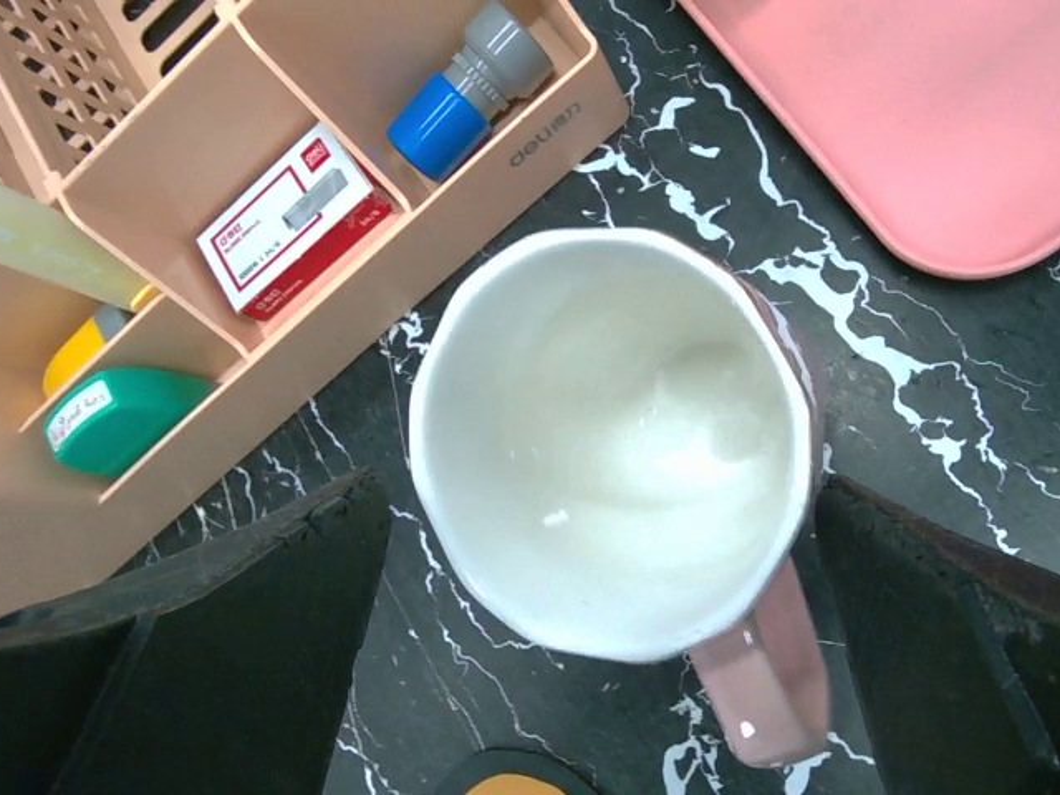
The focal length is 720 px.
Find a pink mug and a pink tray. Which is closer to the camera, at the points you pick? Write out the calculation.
Pink mug: pixel (616, 421), depth ≈ 16.8 cm
Pink tray: pixel (987, 115), depth ≈ 23.0 cm
Comparison: 16.8 < 23.0
Closer: pink mug
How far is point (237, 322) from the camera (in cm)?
26.1
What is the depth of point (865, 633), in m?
0.123
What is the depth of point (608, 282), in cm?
14.5
